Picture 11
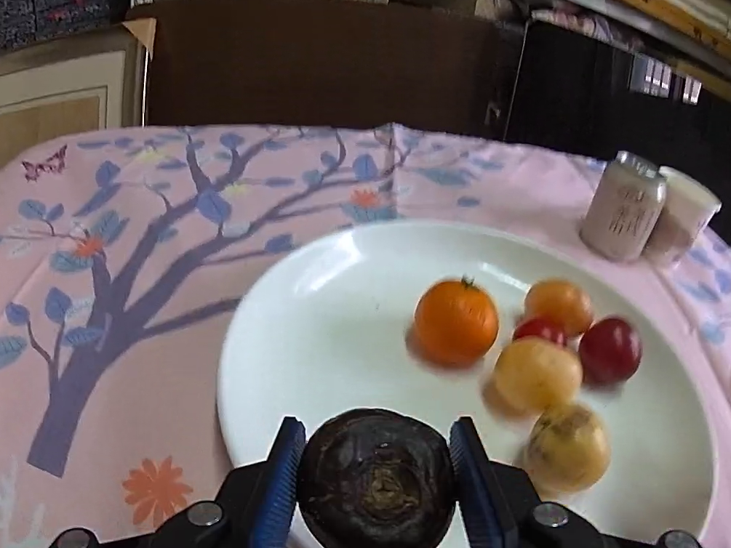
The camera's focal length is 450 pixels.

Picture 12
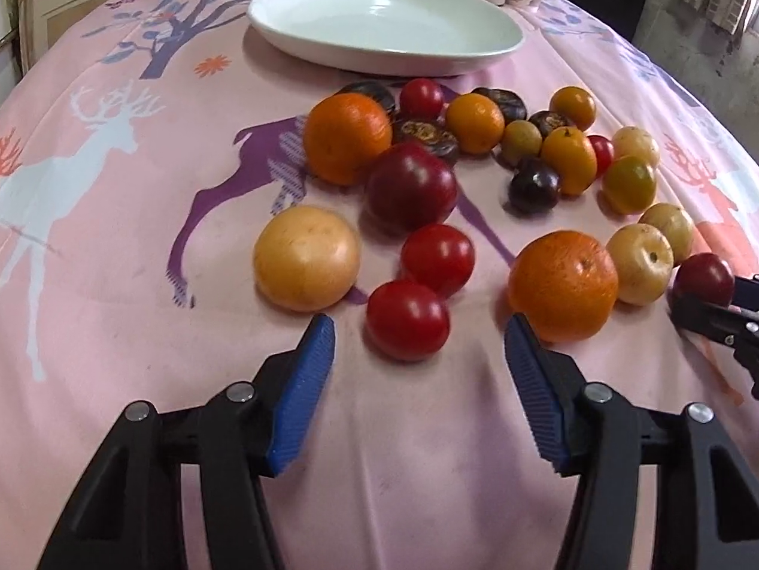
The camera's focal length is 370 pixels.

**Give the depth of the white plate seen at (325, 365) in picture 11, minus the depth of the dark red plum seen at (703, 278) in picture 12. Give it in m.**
0.068

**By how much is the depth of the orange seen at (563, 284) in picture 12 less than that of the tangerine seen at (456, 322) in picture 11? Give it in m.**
0.087

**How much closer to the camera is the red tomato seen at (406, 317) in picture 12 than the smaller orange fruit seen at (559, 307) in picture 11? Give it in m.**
0.116

